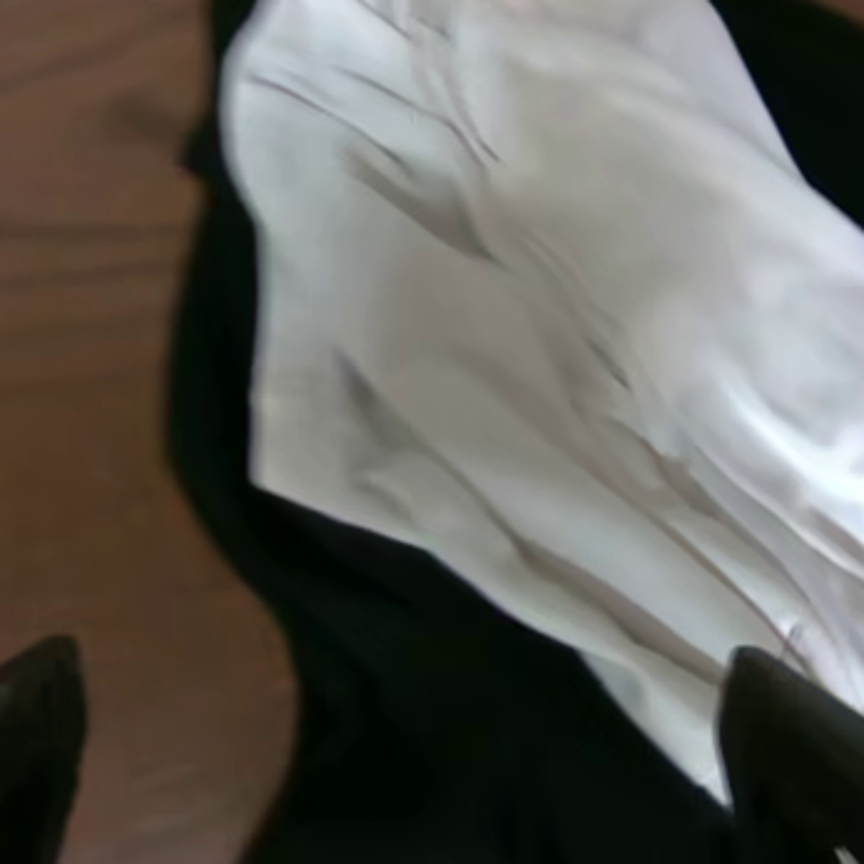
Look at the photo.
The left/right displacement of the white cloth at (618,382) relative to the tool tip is 2.1 inches right.
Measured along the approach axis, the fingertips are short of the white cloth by 4.7 inches.
